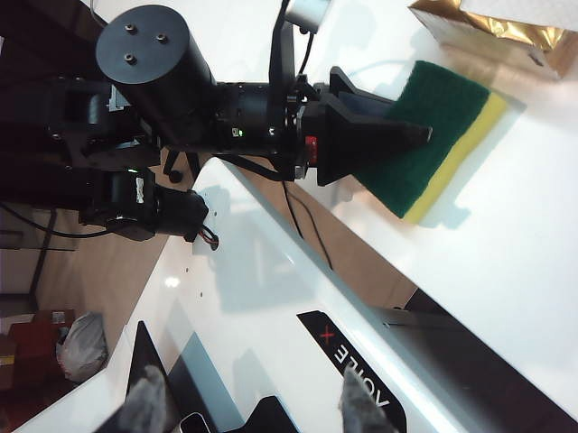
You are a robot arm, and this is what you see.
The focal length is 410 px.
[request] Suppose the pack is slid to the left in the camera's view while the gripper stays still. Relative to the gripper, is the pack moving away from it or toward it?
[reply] Toward it.
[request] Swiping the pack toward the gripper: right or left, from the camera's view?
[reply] Left.
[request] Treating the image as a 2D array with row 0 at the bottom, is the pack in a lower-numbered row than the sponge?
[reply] No.
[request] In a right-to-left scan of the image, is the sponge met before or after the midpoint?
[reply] Before.
